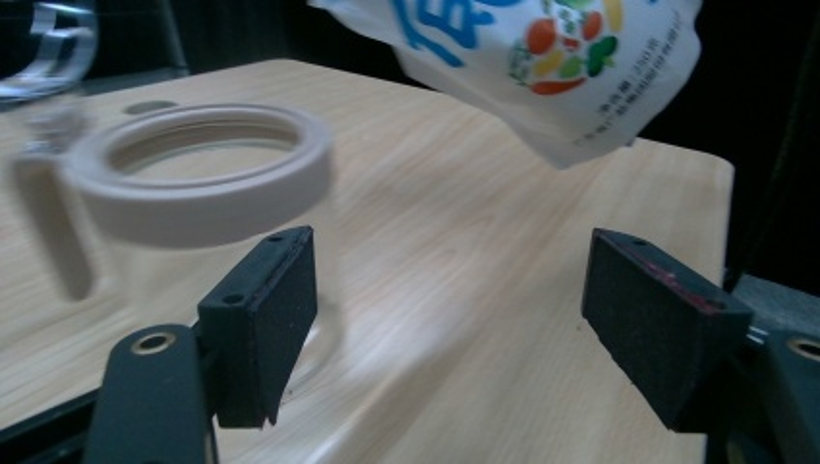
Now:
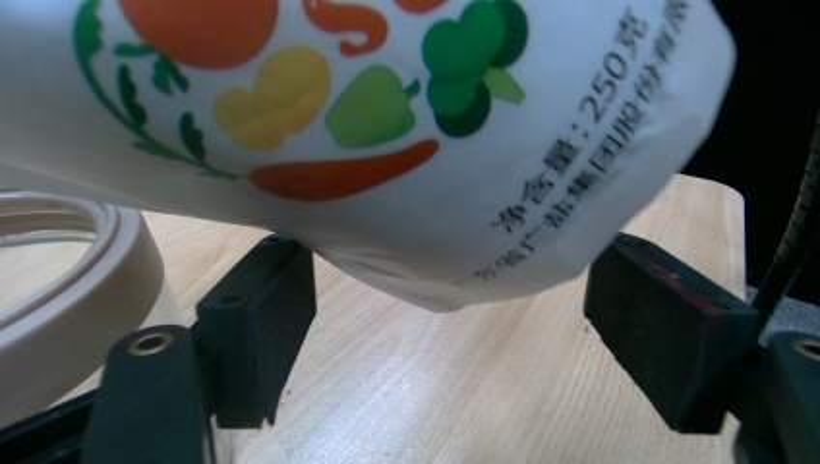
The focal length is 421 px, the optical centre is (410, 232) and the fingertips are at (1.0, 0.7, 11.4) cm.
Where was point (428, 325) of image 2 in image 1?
[480, 237]
